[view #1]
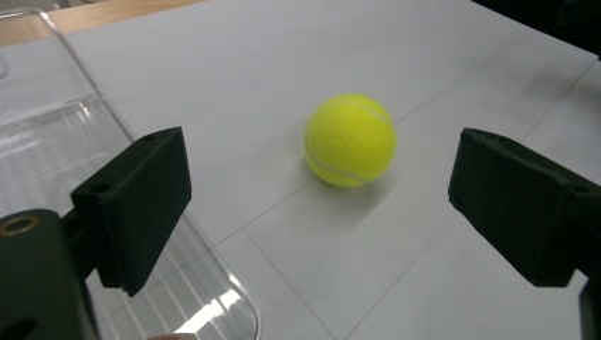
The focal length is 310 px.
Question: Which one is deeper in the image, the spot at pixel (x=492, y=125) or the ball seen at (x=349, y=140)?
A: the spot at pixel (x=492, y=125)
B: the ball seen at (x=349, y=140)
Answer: A

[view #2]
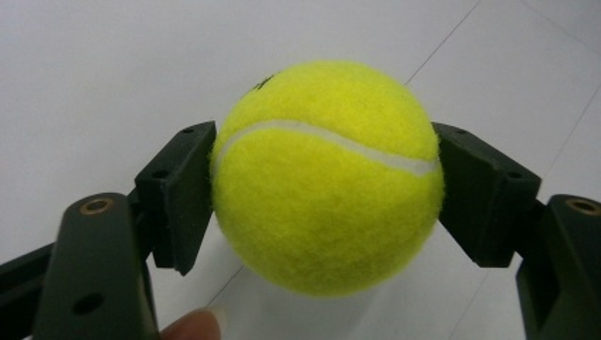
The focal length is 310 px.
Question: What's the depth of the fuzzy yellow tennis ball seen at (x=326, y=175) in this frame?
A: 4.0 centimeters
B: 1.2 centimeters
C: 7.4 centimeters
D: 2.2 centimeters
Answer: C

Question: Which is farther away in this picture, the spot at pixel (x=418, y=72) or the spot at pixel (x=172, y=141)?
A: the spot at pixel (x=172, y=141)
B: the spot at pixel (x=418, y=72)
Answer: B

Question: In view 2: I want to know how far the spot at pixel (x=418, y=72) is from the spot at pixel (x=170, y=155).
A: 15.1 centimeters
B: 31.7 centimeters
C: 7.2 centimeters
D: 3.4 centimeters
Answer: A

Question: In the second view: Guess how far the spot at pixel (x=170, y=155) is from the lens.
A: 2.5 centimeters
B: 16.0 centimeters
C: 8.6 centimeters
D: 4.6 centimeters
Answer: C

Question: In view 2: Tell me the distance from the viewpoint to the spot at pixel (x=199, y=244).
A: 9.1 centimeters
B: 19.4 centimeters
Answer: A

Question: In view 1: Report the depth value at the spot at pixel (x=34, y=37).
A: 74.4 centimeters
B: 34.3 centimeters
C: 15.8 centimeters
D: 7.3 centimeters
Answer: B

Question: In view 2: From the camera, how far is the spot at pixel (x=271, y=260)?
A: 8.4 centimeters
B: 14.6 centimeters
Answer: A

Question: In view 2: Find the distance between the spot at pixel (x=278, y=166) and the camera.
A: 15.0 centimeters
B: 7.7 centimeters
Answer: B

